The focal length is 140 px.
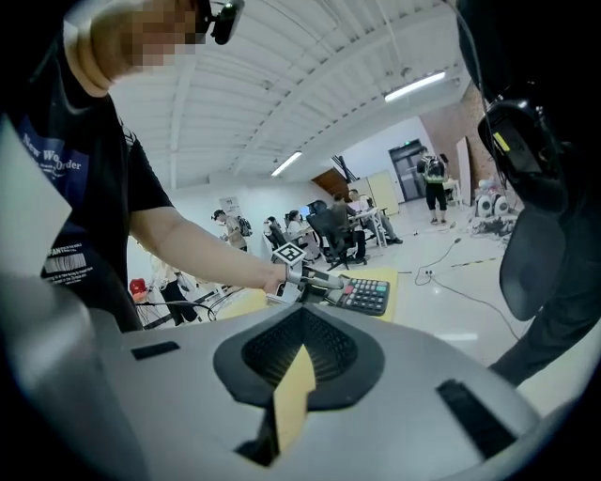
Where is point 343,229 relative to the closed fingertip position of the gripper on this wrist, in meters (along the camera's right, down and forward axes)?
(0.571, -0.162, 1.770)

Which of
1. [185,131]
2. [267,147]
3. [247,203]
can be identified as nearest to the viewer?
[185,131]

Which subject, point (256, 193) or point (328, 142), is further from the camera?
point (256, 193)

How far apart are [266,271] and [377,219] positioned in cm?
236.7

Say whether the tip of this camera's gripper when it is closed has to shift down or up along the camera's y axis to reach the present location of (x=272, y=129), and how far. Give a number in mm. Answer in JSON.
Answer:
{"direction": "up", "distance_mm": 1977}

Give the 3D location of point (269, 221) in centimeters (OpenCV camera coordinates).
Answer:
(-60.5, -31.9, 270.4)

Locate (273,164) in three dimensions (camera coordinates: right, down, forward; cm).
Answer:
(-85.3, -225.7, 409.6)

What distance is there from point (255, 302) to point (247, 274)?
11.32 inches

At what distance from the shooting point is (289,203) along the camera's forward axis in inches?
189.50

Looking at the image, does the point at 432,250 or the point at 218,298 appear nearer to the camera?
the point at 432,250

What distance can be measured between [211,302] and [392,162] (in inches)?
353.16

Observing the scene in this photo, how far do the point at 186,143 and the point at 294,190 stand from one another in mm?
3737

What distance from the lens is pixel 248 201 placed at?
12.298 feet

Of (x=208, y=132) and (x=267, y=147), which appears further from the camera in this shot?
(x=267, y=147)

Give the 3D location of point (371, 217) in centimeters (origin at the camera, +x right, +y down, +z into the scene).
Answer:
(108.7, -31.5, 207.4)

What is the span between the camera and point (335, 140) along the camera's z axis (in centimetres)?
329.1

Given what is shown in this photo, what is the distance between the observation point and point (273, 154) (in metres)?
3.461

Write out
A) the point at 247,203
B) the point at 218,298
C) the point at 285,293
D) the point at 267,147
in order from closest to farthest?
the point at 285,293 < the point at 218,298 < the point at 267,147 < the point at 247,203

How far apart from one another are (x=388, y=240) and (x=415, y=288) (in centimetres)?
140.7

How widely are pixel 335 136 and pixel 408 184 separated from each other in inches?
214.54

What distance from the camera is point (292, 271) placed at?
312 mm

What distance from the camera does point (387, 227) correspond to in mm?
2226

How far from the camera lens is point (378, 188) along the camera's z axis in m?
4.894

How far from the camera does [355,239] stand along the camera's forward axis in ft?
6.370

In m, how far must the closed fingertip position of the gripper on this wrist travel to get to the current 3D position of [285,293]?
0.194

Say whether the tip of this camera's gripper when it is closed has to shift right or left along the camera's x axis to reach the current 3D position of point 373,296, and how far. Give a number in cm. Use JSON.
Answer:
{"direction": "right", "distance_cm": 16.9}

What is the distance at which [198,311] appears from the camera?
2206 mm
